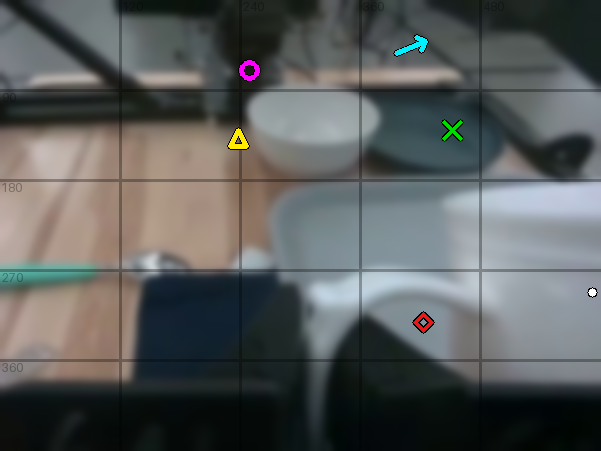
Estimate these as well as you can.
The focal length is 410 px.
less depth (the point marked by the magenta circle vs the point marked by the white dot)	The point marked by the white dot.
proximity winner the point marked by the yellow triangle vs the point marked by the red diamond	The point marked by the red diamond.
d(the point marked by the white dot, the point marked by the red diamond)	9.8 inches.
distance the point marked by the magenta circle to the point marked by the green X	11.6 inches.
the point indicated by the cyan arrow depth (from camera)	129.8 inches.
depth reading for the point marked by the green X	23.2 inches.
